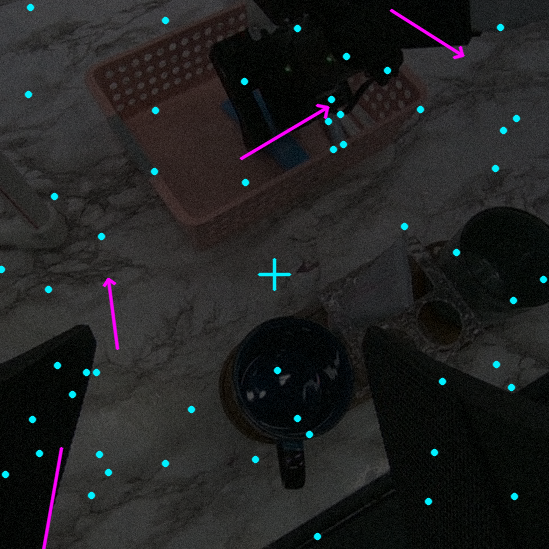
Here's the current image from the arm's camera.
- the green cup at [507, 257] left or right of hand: Right.
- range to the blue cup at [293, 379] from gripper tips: 10.5 inches.
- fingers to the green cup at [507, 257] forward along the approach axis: 8.1 inches.
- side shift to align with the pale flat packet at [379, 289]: Right 3.8 inches.
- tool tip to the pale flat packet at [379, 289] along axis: 4.3 inches.
